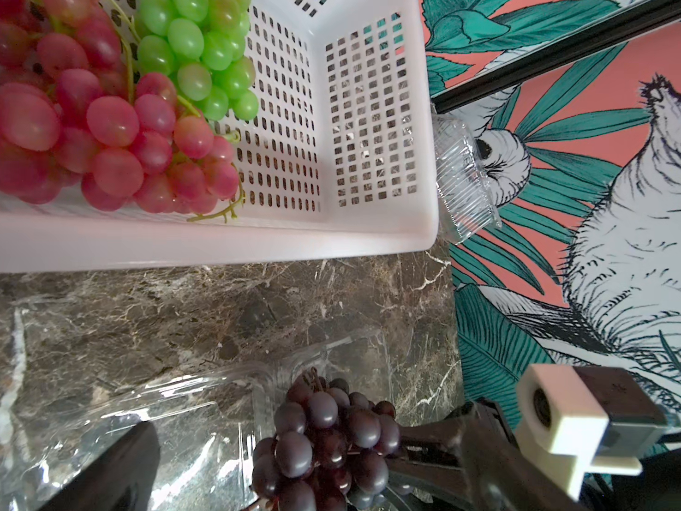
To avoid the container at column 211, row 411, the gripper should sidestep right.
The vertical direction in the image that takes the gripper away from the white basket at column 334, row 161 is down.
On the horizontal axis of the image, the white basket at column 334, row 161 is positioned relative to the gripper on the right.
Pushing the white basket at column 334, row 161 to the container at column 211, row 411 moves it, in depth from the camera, closer
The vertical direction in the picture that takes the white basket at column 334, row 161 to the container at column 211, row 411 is down.
